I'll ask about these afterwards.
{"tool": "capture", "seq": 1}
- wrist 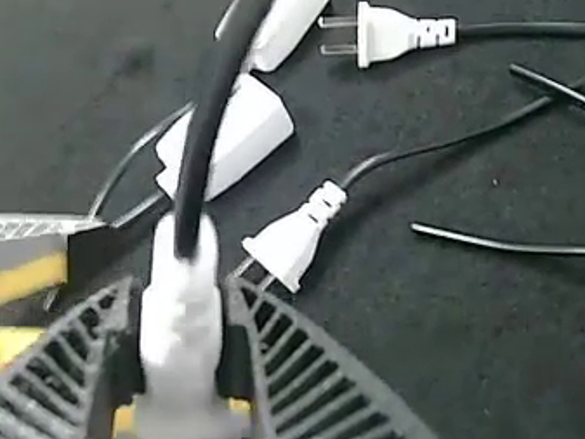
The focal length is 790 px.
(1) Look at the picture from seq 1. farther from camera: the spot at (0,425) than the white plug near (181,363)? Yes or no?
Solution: no
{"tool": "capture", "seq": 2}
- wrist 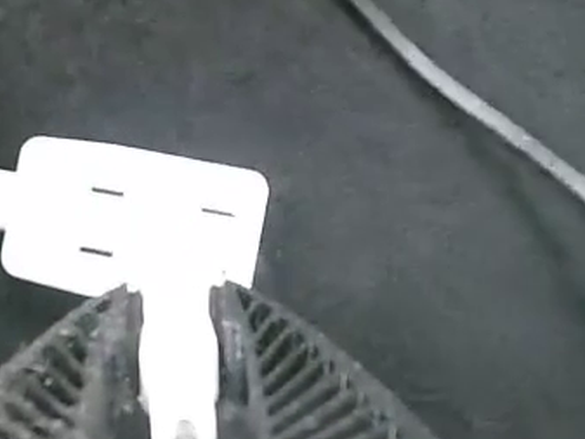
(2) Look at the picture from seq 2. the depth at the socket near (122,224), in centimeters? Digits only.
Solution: 15.6
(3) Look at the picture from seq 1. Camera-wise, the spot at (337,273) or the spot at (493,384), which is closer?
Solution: spot at (493,384)
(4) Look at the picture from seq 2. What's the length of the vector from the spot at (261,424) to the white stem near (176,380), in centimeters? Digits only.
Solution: 2.4
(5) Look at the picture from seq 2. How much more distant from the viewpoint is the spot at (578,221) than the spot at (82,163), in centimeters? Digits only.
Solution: 3.1
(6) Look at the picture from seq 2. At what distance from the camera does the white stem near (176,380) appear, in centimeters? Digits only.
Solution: 11.8
